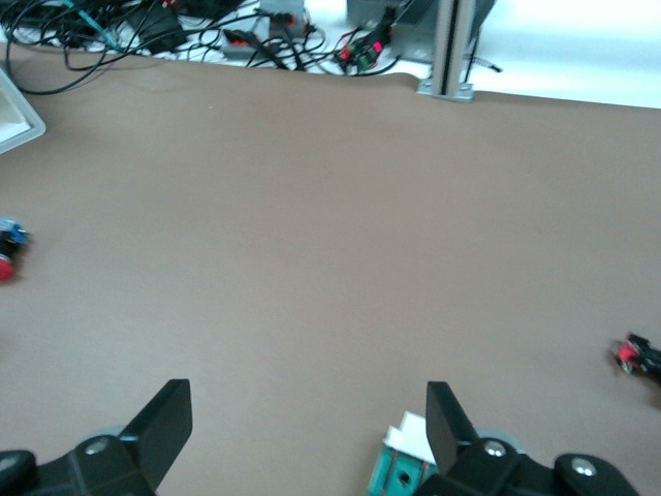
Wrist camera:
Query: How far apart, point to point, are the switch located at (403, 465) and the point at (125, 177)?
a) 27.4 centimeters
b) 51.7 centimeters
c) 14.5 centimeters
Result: b
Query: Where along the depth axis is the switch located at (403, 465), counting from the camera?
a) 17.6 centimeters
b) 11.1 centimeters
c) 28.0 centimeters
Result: c
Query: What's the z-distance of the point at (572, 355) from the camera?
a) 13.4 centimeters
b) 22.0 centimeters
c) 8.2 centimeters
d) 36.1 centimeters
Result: d
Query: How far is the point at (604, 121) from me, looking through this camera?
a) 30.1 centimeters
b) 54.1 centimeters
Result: b
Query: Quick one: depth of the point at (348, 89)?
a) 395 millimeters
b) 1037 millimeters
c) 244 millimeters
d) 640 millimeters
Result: d
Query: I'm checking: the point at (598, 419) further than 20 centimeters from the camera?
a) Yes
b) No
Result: a
